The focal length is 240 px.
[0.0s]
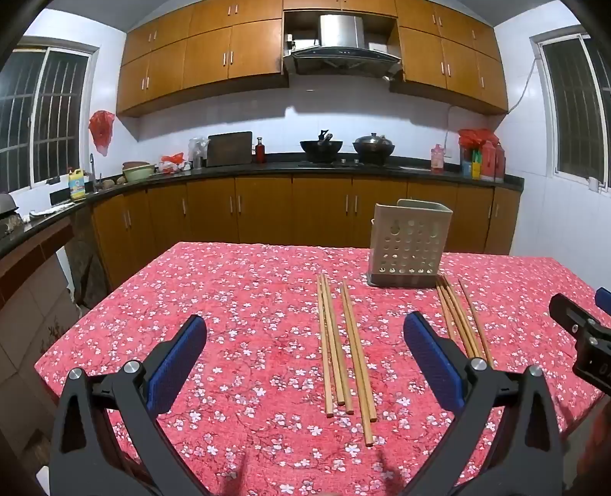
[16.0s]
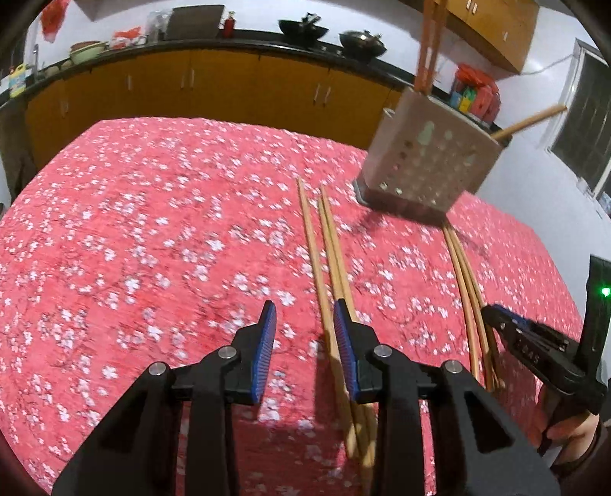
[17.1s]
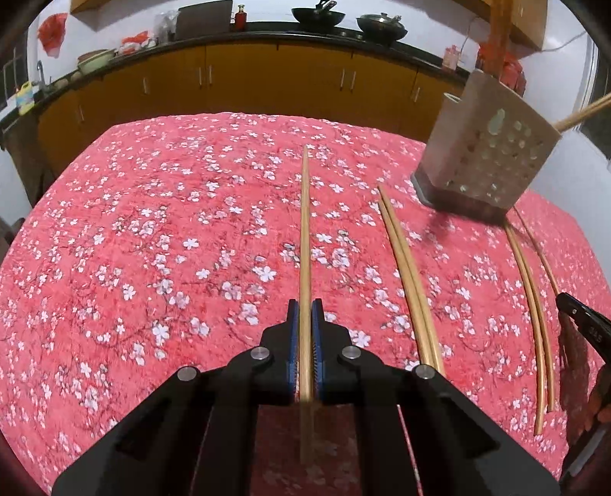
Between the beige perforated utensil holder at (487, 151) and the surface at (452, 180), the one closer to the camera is the beige perforated utensil holder at (487, 151).
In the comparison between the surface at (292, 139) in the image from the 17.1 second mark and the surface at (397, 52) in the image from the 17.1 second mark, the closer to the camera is the surface at (292, 139) in the image from the 17.1 second mark.
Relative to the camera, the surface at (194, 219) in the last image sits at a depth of 0.16 m.
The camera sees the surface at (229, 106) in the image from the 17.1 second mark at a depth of 1.11 m.
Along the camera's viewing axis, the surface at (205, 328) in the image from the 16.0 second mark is 0.13 m out.
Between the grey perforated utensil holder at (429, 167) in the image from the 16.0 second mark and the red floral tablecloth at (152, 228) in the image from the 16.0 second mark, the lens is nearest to the red floral tablecloth.
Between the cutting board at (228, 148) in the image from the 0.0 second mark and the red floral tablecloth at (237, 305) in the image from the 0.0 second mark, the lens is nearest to the red floral tablecloth.
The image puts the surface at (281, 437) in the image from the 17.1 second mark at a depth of 0.09 m.
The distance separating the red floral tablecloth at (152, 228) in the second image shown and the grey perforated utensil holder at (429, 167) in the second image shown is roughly 0.28 m.
